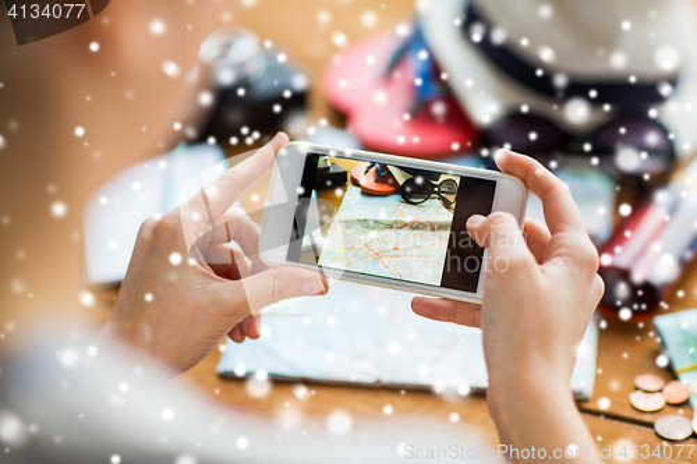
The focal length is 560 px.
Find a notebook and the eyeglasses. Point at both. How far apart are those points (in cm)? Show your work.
Notebook: pixel (137, 206), depth: about 39.6 cm
Eyeglasses: pixel (604, 142), depth: about 39.4 cm
Gap in the image plane: about 33.4 cm
Depth gap = 39.6 - 39.4 = 0.2 cm
Total distance = sqrt(gap in the image plane^2 + depth gap^2) = sqrt(33.4^2 + 0.2^2) = 33.4 cm
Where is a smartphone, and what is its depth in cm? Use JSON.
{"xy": [382, 218], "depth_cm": 29.9}
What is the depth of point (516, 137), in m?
0.41
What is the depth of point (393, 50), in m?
0.45
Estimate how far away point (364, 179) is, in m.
0.30
